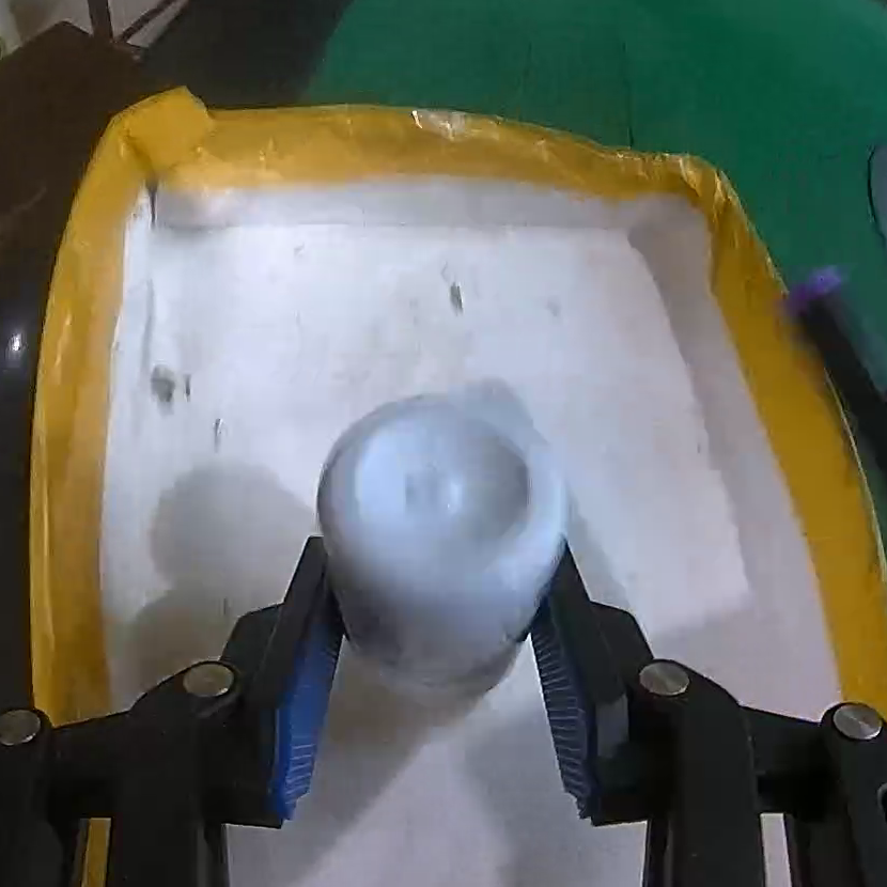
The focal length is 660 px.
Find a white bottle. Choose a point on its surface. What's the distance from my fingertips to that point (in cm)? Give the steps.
Where the fingertips would meet: at (429, 561), depth ≈ 13.1 cm
White bottle: at (439, 529), depth ≈ 9.7 cm
Forward = object depth − fingertip depth = 9.7 − 13.1 = -3.4 cm
Right of the fingertips ≈ 0.2 cm
Down from the fingertips ≈ -1.4 cm
Distance = √(forward² + right² + down²) = √((-3.4)² + 0.2² + (-1.4)²) = 3.7 cm
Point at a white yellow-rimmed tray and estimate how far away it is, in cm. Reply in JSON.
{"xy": [71, 433], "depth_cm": 11.8}
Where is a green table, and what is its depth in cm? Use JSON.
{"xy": [626, 5], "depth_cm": 31.4}
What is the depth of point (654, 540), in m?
0.17
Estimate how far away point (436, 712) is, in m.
0.14
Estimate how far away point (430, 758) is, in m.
0.14
